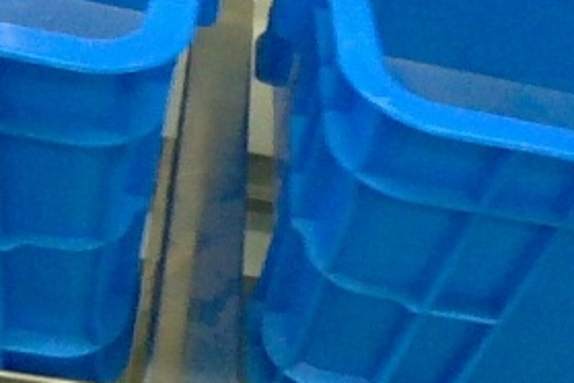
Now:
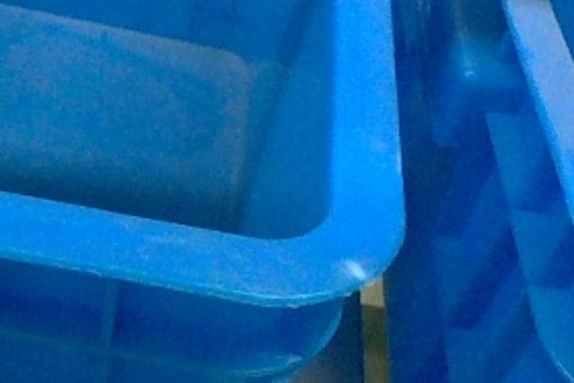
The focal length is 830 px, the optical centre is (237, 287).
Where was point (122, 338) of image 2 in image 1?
[8, 122]
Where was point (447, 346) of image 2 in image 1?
[287, 191]
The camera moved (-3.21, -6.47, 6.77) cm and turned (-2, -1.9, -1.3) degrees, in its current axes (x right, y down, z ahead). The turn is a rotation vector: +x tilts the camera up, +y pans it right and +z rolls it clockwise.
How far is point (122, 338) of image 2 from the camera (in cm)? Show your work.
In image 1: (8, 122)
Lens distortion: small
With the camera's turn undone = (8, 122) rotated by (2, 1.9, 1.3) degrees = (40, 88)
Disparity in y = 88 - 338 = -250 px
Pixels from centre = 88 - 287 = -199 px
Depth = (focal length × move down - pixels from centre × move ahead) / disparity = (830 × (-6.47) - (-199) × 6.77) / (-250) = (-5370.1 - (-1347.23)) / (-250) = -4022.87 / (-250) = 16.1 cm
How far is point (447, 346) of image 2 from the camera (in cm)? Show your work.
In image 1: (287, 191)
Lens distortion: small
With the camera's turn undone = (287, 191) rotated by (2, 1.9, 1.3) degrees = (318, 163)
Disparity in y = 163 - 346 = -183 px
Pixels from centre = 163 - 287 = -124 px
Depth = (focal length × move down - pixels from centre × move ahead) / disparity = (830 × (-6.47) - (-124) × 6.77) / (-183) = (-5370.1 - (-839.48)) / (-183) = -4530.62 / (-183) = 24.8 cm
